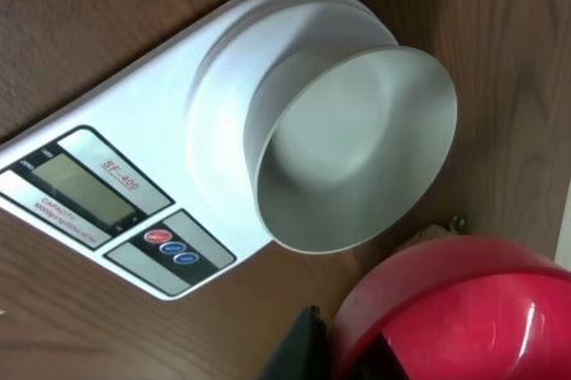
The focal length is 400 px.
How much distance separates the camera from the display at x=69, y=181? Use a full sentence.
Seen from the camera, the display at x=69, y=181 lies at a depth of 199 mm.
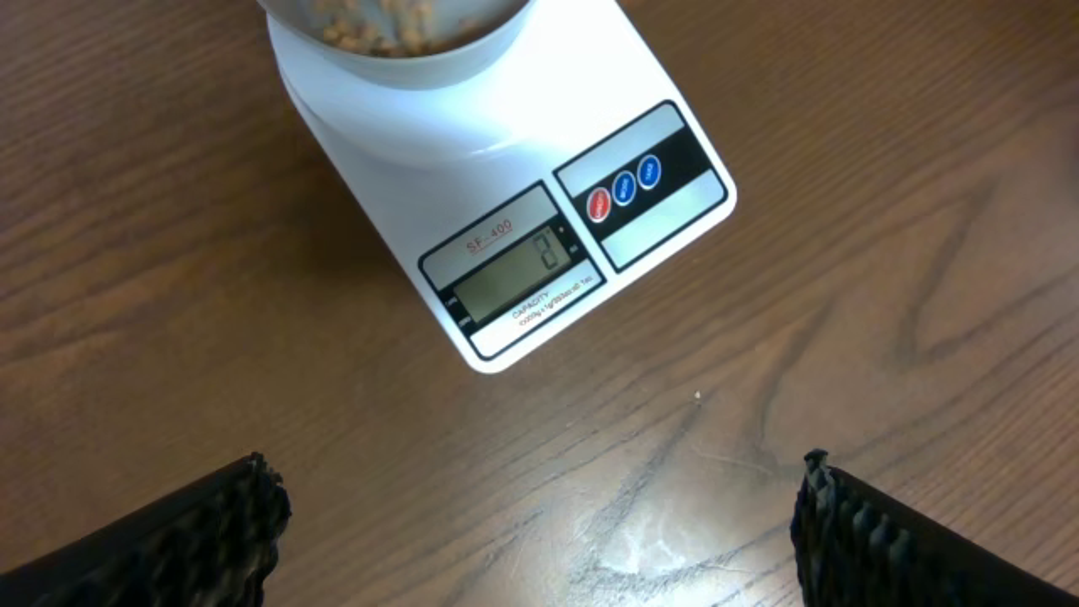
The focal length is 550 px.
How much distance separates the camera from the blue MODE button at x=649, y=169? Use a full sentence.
Seen from the camera, the blue MODE button at x=649, y=169 lies at a depth of 255 mm.
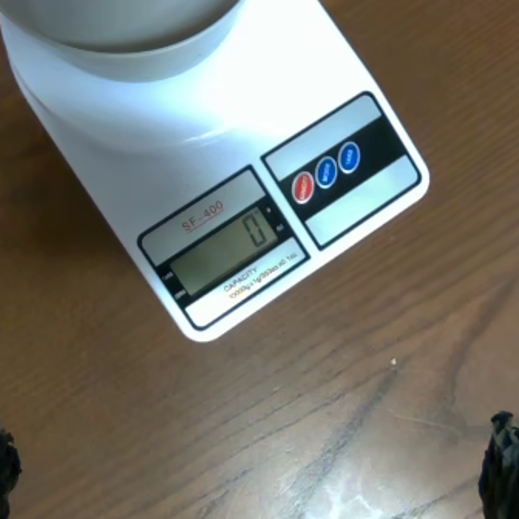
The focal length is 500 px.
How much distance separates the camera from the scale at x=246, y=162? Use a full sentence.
Seen from the camera, the scale at x=246, y=162 lies at a depth of 248 mm.
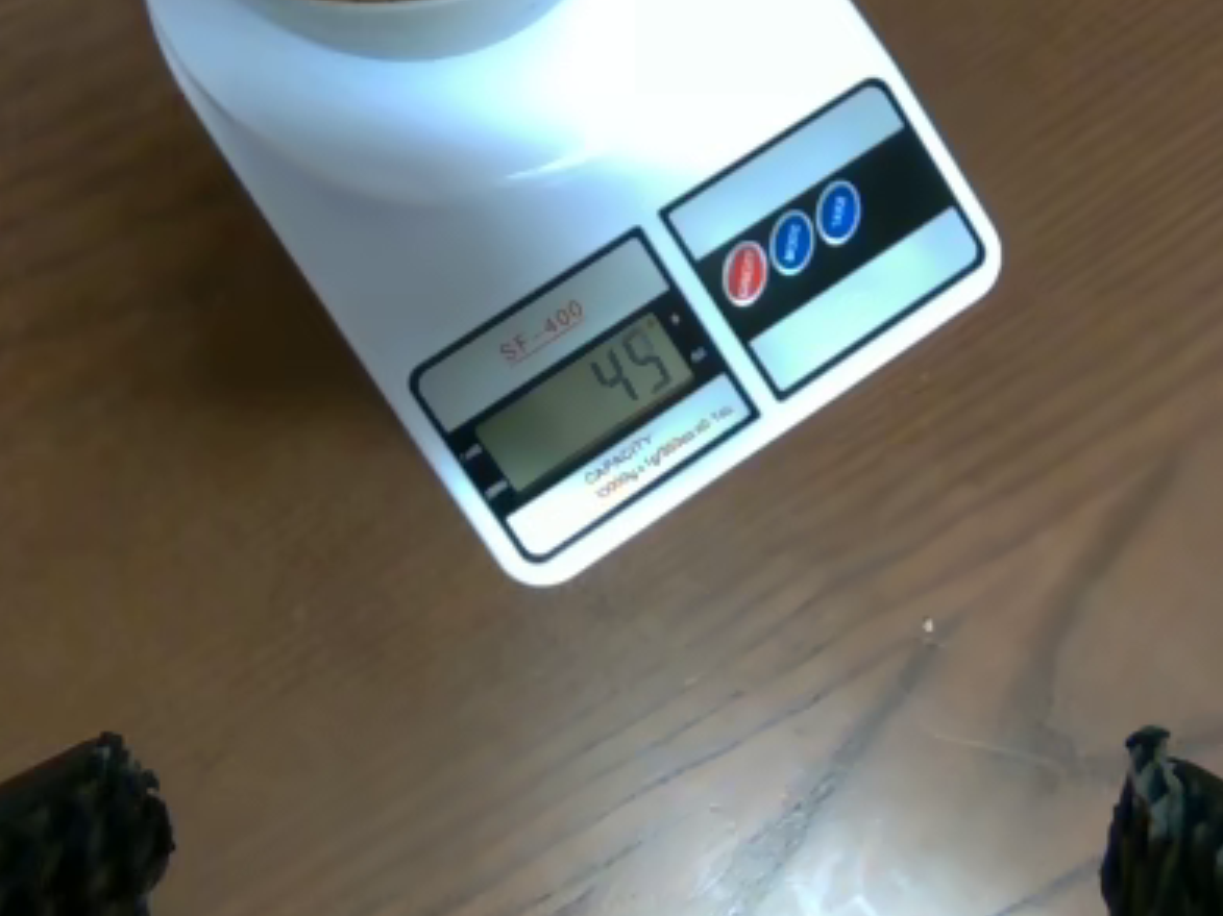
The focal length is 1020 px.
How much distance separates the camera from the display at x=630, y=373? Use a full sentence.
Seen from the camera, the display at x=630, y=373 lies at a depth of 248 mm.
